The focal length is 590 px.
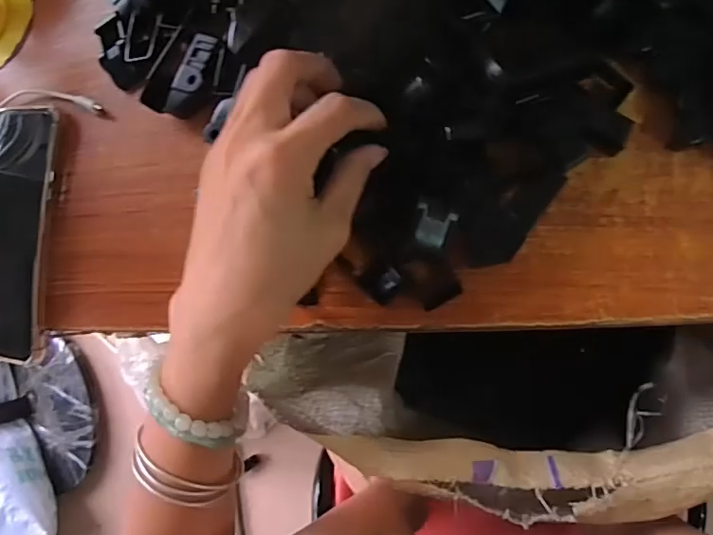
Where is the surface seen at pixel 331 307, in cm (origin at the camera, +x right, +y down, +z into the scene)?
(-1.3, 2.1, 30.8)

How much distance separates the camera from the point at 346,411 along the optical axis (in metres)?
0.35

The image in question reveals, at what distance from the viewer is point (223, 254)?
0.23 m

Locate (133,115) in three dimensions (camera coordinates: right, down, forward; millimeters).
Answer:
(-144, -95, 344)

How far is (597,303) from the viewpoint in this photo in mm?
284

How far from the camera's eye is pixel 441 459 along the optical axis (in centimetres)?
29.8

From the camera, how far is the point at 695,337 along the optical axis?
1.242 ft

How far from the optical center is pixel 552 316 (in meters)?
0.29

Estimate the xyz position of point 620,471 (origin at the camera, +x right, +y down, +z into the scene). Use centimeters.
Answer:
(14.3, 11.4, 28.4)

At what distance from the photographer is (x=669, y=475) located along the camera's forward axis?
0.27 metres

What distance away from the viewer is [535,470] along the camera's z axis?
29.8 centimetres

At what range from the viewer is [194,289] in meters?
0.24
